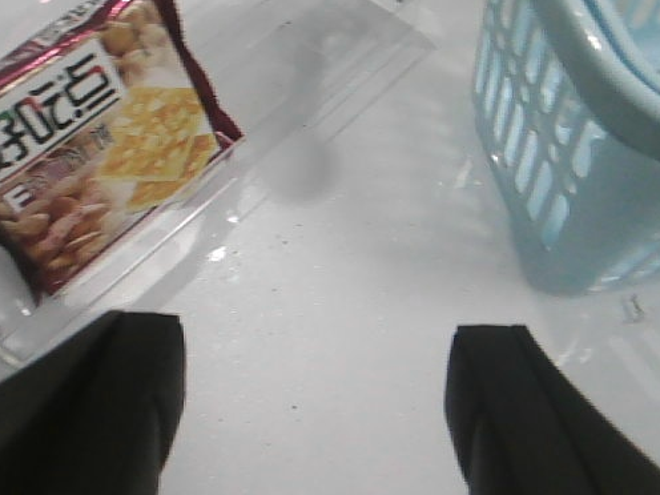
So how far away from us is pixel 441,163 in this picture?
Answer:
I'd estimate 42.1 centimetres.
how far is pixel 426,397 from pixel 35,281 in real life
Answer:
I'd say 21.5 centimetres.
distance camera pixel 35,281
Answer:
34.7 centimetres, roughly.
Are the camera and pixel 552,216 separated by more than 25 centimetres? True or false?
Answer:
true
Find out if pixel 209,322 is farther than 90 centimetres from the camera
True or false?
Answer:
false
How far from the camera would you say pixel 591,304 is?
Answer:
Estimated at 37.4 centimetres.
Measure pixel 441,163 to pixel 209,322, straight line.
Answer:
Approximately 17.7 centimetres.
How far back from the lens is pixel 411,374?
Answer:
35.6 centimetres from the camera.
